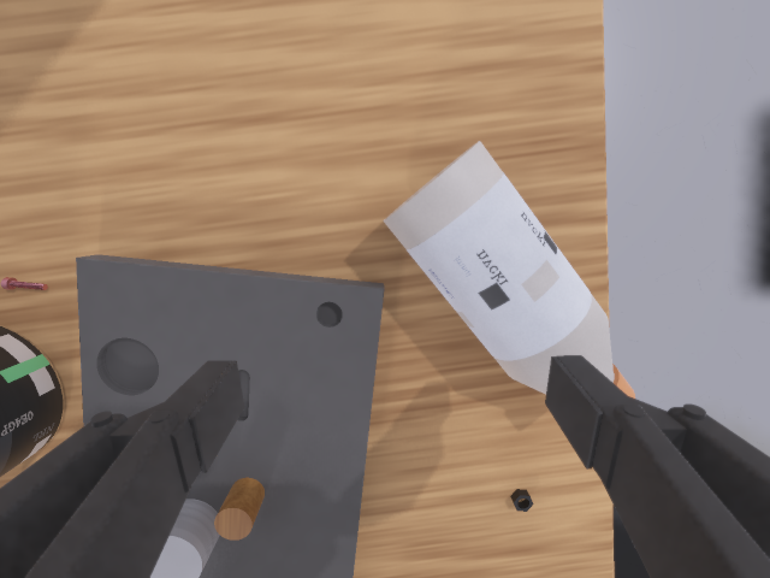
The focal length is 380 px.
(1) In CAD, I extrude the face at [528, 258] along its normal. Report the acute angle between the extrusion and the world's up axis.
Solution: 19 degrees
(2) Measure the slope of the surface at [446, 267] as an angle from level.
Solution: 45 degrees
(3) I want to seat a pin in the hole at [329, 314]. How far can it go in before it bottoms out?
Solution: 6mm
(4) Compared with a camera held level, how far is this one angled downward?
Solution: 79 degrees
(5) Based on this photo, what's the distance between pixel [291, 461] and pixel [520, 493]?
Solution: 123mm
